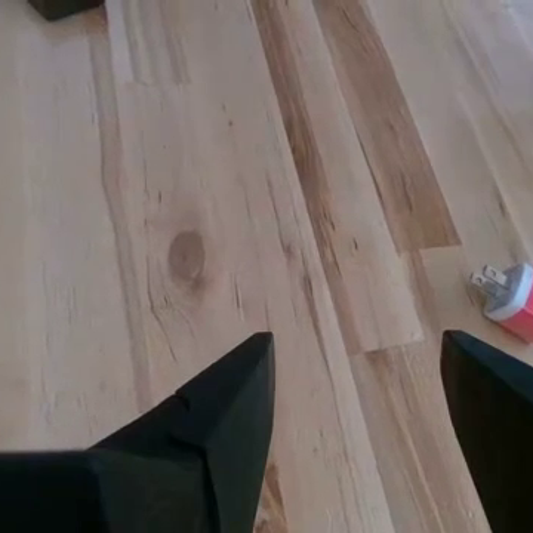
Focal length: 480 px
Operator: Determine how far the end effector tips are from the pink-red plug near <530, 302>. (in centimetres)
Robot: About 16 centimetres straight-line.
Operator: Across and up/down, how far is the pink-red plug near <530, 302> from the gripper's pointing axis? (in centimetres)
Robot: Move the gripper 9 centimetres right and 4 centimetres down.
